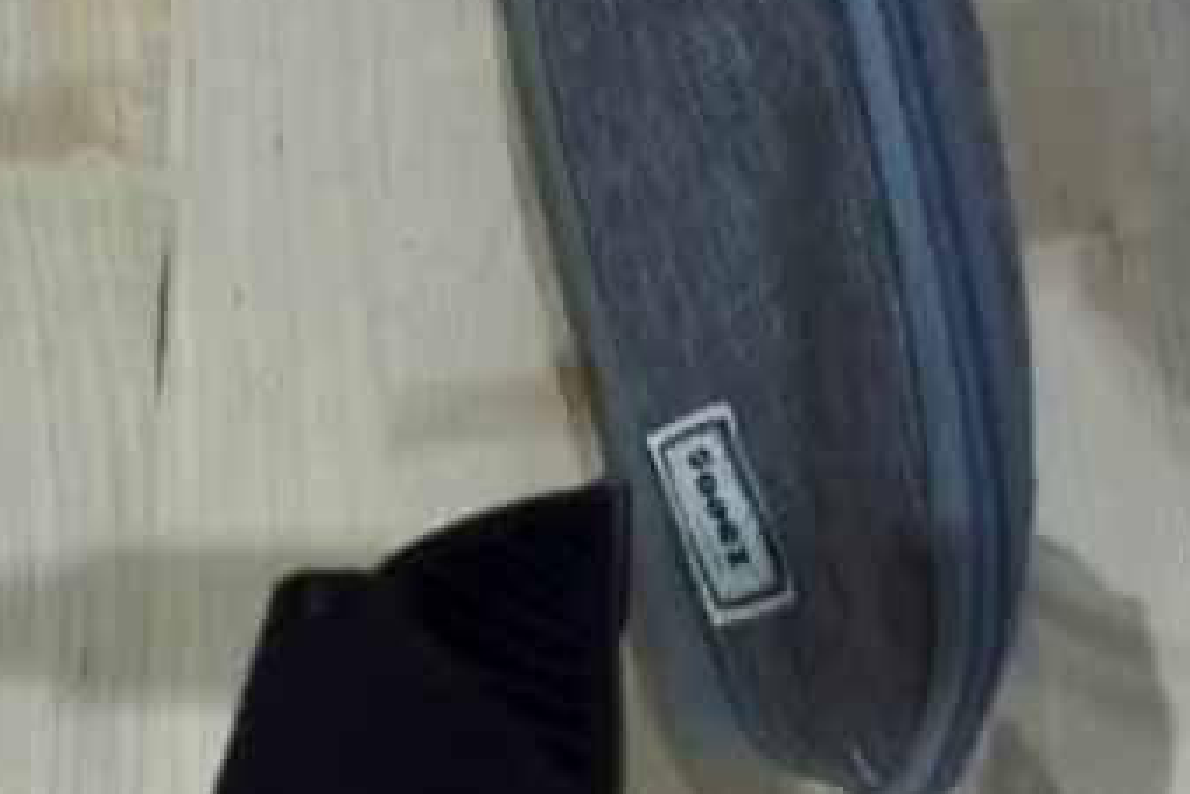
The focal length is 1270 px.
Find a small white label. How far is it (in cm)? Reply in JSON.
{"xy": [743, 582], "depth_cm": 22.7}
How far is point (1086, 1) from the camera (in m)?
0.317
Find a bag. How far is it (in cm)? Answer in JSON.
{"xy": [869, 215], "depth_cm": 19.4}
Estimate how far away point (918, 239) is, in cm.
19.2
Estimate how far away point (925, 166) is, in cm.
19.1
